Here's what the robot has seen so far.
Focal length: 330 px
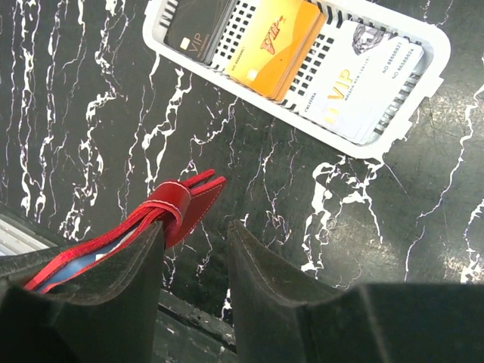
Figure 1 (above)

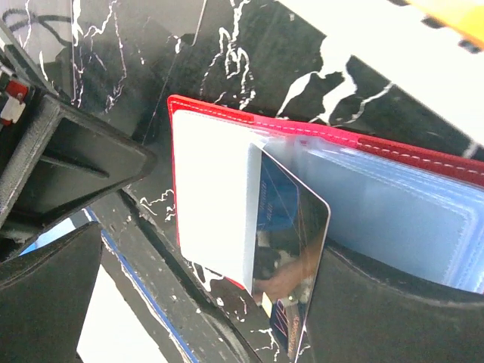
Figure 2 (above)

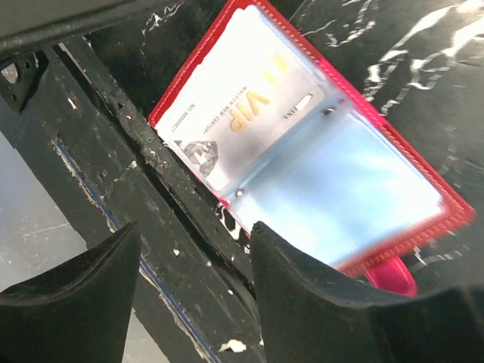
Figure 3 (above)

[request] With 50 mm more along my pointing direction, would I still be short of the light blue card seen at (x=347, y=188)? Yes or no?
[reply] No
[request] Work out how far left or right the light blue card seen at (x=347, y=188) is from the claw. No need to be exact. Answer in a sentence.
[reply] To be in line with the light blue card seen at (x=347, y=188), the fingertips should slide 78 mm right.
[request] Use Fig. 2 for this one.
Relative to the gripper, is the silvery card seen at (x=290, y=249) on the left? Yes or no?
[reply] No
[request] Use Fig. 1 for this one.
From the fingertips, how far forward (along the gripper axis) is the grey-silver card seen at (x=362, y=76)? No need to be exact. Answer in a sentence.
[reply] Measured along the approach axis, the fingertips are short of the grey-silver card seen at (x=362, y=76) by 163 mm.
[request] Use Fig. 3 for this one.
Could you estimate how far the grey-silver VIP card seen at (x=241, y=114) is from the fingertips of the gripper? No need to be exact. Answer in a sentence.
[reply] The grey-silver VIP card seen at (x=241, y=114) lies roughly 72 mm from the fingertips.
